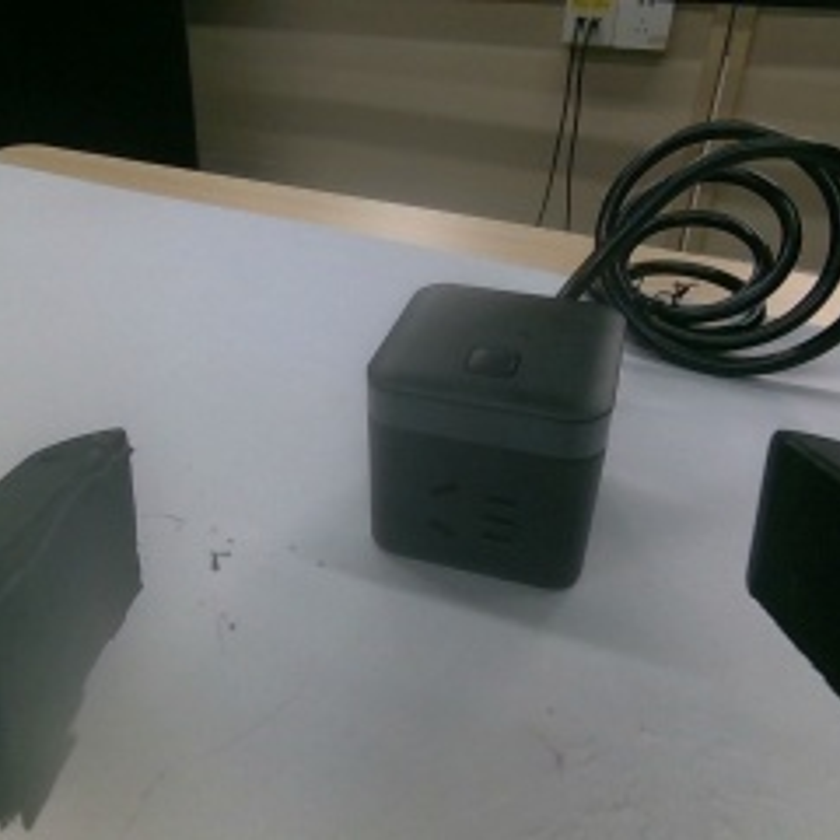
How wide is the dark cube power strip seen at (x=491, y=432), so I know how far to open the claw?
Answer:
2.2 in
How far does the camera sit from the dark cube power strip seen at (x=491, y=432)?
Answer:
7.0 in
